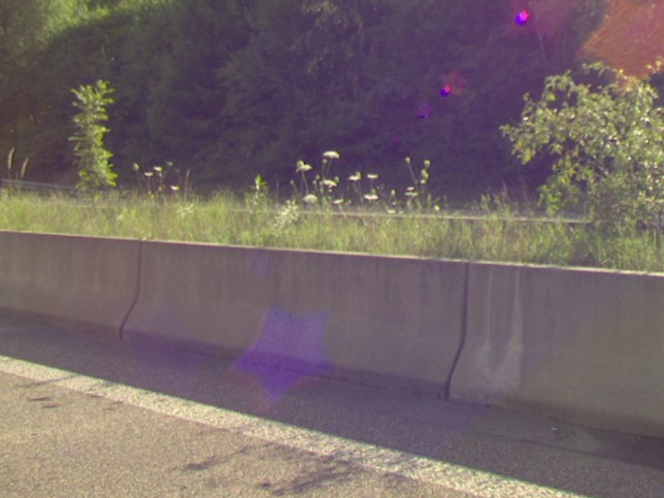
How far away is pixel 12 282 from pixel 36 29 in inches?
1789

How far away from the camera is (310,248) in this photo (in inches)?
284

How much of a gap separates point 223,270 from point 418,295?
1.97 meters

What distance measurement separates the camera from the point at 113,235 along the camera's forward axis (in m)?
9.40

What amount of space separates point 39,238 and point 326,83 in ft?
94.0

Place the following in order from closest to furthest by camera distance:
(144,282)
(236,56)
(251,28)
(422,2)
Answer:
(144,282) → (422,2) → (251,28) → (236,56)

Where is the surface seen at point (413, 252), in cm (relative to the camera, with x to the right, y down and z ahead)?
(54, 2, 647)

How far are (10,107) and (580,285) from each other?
2014 inches

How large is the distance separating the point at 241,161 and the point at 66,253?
3161cm

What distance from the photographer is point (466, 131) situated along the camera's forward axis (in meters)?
33.3

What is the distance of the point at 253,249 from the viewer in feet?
24.7

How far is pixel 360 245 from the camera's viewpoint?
7.46 m

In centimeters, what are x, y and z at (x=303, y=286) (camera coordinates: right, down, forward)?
(-20, 26, 715)

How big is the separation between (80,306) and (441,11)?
2581 cm

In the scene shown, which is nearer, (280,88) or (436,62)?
(436,62)

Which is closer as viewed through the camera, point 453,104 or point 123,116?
point 453,104

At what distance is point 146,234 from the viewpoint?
8.66 meters

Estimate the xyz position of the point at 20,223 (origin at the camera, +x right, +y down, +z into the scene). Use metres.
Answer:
(-3.27, -0.27, 10.27)

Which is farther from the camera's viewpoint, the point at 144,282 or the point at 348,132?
the point at 348,132

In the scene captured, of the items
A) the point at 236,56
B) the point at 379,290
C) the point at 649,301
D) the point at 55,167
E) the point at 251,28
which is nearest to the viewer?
the point at 649,301

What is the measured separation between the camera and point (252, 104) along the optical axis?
39939mm

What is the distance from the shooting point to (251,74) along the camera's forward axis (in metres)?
39.8

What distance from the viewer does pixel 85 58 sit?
50526 millimetres
